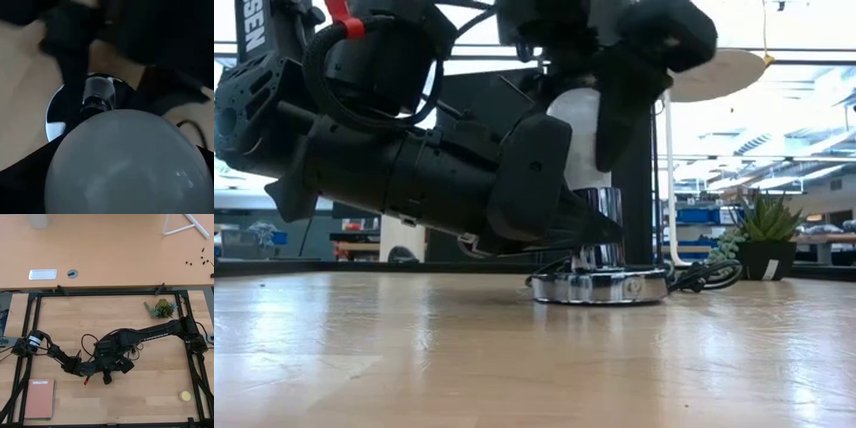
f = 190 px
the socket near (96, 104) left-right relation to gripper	left
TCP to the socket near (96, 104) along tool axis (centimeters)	6.9
